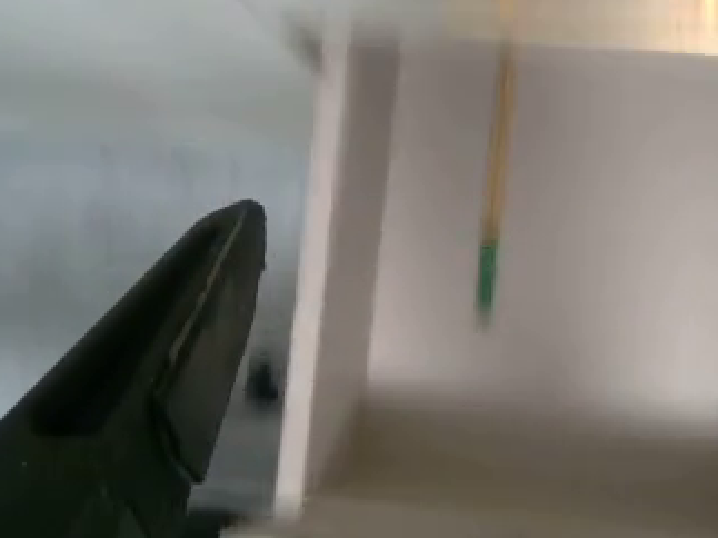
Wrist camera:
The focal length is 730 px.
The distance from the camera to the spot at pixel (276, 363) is one hundred centimetres.
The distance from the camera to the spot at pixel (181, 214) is one hundred six centimetres.
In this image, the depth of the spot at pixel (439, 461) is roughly sixty-three centimetres.
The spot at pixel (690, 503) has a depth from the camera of fifty-four centimetres.
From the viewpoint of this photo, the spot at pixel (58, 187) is one hundred twelve centimetres away.
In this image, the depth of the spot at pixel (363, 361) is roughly sixty-two centimetres.
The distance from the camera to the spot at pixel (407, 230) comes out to sixty-three centimetres.
